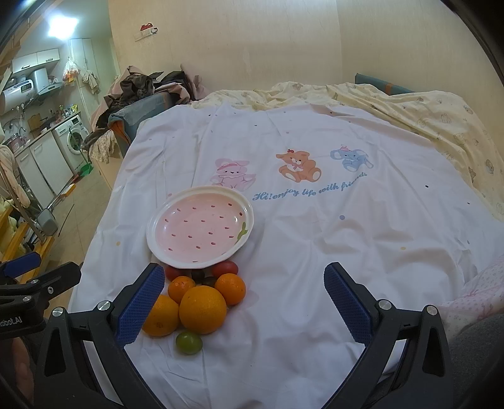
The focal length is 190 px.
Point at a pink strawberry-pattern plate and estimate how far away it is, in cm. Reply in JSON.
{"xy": [176, 254], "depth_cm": 30.7}
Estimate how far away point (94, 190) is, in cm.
152.0
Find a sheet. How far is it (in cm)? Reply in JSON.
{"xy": [315, 236], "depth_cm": 30.8}
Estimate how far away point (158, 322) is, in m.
0.189
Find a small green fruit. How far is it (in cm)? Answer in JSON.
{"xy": [188, 342], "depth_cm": 17.7}
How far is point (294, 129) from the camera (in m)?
0.621
